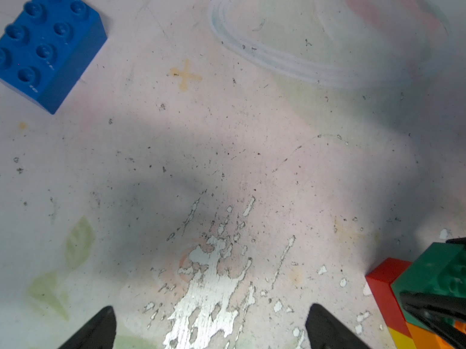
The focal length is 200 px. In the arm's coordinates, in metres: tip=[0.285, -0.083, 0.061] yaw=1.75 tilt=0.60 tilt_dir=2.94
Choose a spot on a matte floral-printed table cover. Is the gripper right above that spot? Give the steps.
Matte floral-printed table cover: at (210, 274)
Spot straight below the gripper: (193, 273)
Error right in the image: about 0.013 m
Error up in the image: about -0.002 m
Image right, in the arm's axes = (cos(yaw), sin(yaw)) = (cos(1.75), sin(1.75)) = (-0.178, 0.984)
Image up, in the arm's axes = (-sin(yaw), cos(yaw)) = (-0.984, -0.178)
Move = error right * image right + error up * image up = 0.013 * (-0.178, 0.984) + (-0.002) * (-0.984, -0.178) = (0.000, 0.013) m
New position = tip + move = (0.285, -0.083) + (0.000, 0.013) = (0.285, -0.070) m
Distance to move = sqrt(0.000^2 + 0.013^2) = 0.013 m
Lined up (within 0.02 m)? 0.013 < 0.02, so yes
